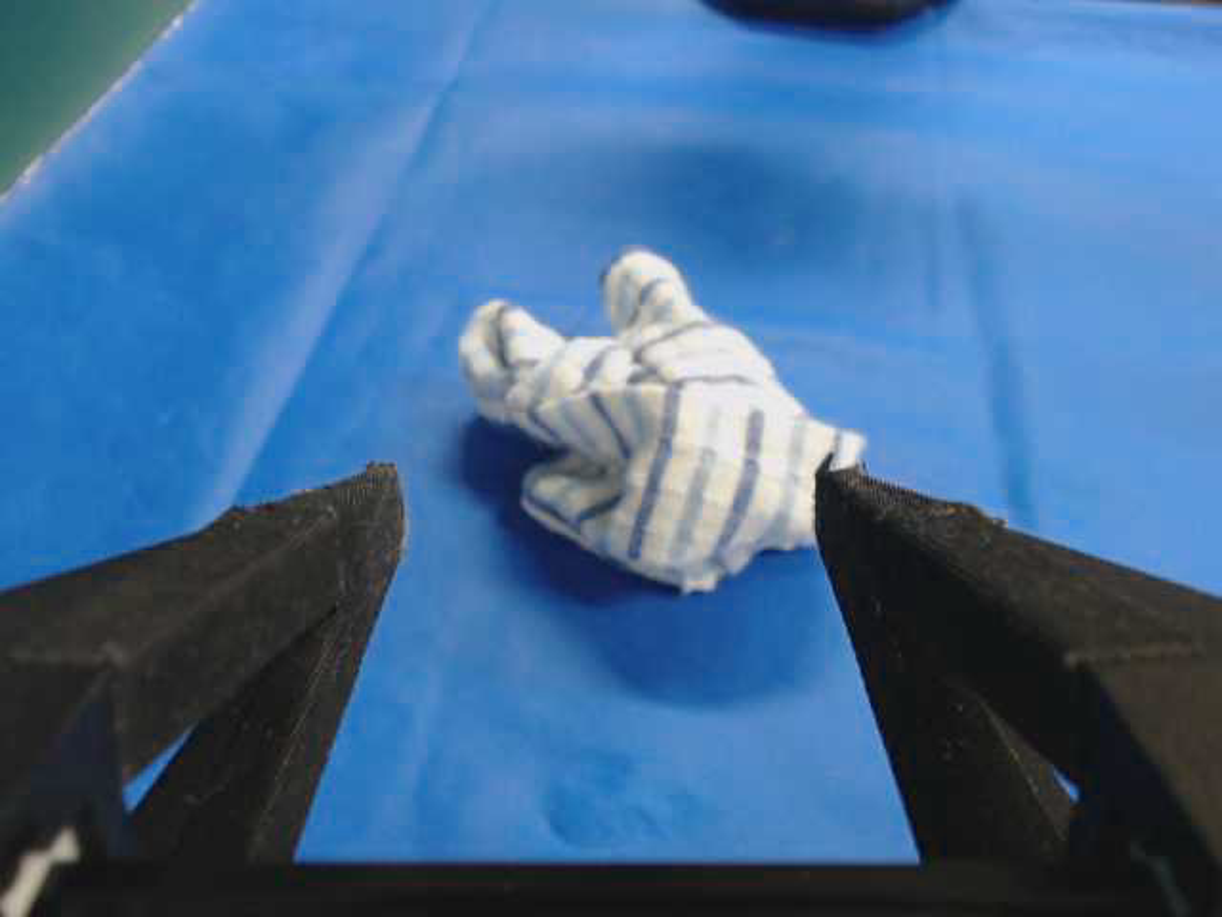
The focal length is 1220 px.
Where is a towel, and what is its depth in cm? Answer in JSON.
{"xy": [659, 440], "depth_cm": 39.1}
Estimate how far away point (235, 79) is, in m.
0.669
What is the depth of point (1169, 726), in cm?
8.8
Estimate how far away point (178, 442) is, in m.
0.465
